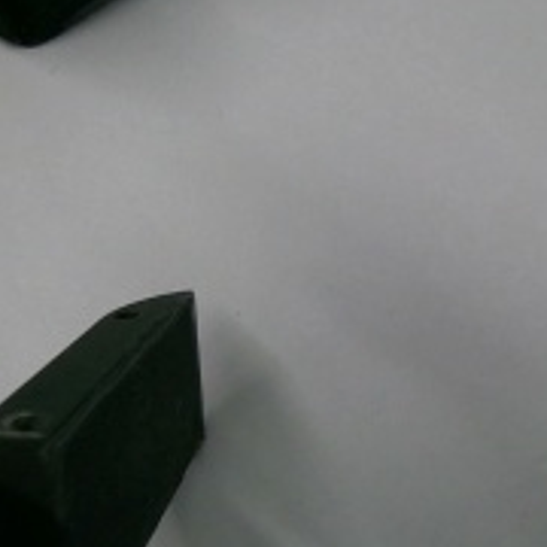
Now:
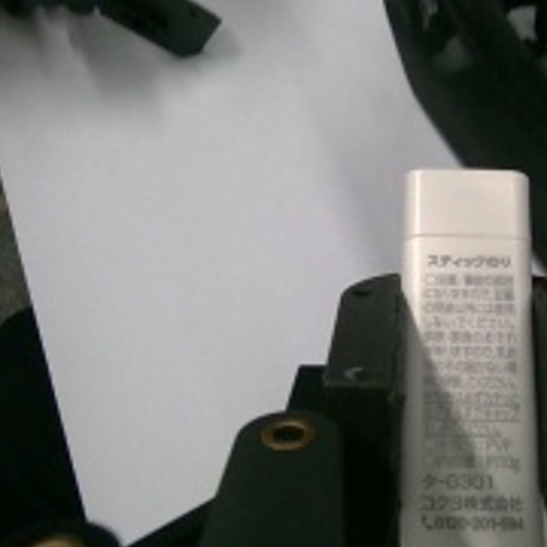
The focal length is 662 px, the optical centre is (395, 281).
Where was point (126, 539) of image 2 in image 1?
out of view
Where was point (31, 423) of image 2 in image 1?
out of view
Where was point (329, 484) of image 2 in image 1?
on the gripper
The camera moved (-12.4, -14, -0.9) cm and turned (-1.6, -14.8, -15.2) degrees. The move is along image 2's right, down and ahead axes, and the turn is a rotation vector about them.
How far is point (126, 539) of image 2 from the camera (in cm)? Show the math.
Match in image 1: out of view, so can't triangulate
Depth by eye ≈ 18.4 cm
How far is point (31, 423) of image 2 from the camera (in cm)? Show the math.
Match in image 1: out of view, so can't triangulate
Depth by eye ≈ 29.2 cm
